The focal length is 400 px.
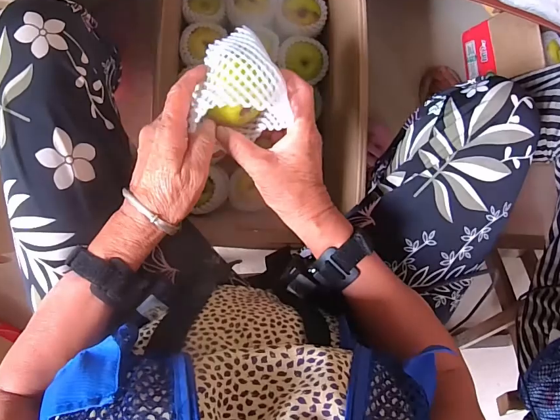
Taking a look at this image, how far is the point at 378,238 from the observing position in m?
0.391

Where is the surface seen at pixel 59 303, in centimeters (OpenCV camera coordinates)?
(-17.2, 7.8, 28.0)

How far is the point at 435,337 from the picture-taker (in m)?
0.336

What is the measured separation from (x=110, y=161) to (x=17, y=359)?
0.191 meters

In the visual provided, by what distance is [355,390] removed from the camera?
230 mm

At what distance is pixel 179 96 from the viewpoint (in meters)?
0.302

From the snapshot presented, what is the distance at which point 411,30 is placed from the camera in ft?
2.512

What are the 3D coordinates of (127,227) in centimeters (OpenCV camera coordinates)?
(-11.8, 1.5, 29.8)

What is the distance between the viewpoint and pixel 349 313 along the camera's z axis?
36.2 centimetres

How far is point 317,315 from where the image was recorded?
0.374 meters

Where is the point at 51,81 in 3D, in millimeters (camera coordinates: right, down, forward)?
(-171, -96, 258)

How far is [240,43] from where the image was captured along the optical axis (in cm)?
33.6

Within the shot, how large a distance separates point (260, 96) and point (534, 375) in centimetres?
56.0

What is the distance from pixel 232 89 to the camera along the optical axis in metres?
0.304

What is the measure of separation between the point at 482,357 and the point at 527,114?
3.147ft
